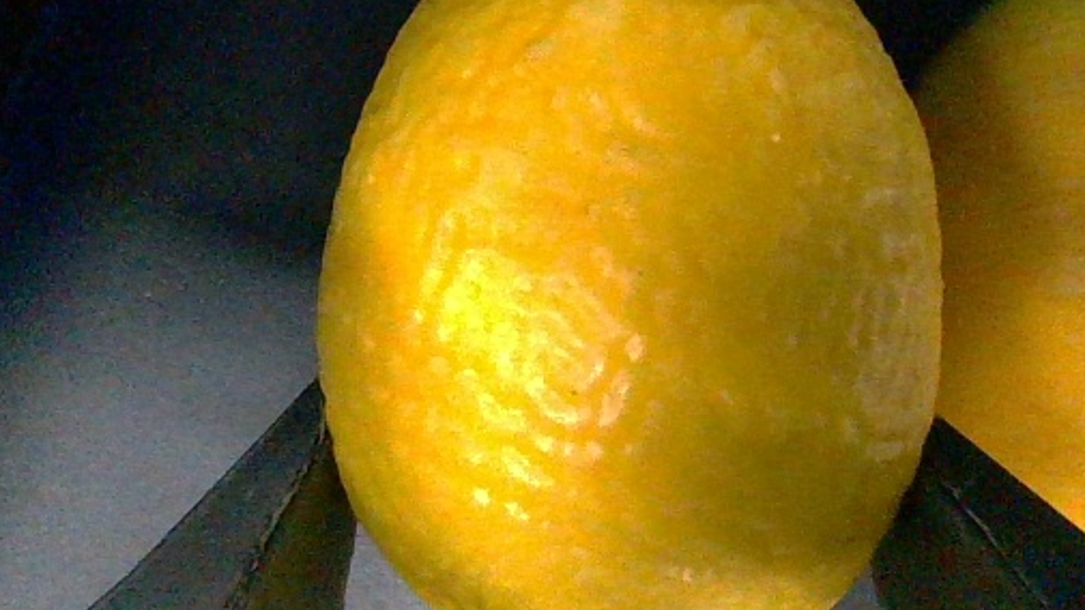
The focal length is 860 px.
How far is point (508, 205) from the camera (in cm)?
6.7
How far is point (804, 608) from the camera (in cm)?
7.5
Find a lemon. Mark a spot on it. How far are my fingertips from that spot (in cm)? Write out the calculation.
Where the fingertips would meet: at (603, 395), depth ≈ 10.0 cm
Lemon: at (632, 273), depth ≈ 6.5 cm
Ahead = object depth − fingertip depth = 6.5 − 10.0 = -3.5 cm
Right of the fingertips ≈ -0.1 cm
Down from the fingertips ≈ -1.7 cm
Total distance = √(ahead² + right² + down²) = √((-3.5)² + (-0.1)² + (-1.7)²) = 3.9 cm
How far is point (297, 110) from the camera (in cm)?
12.9
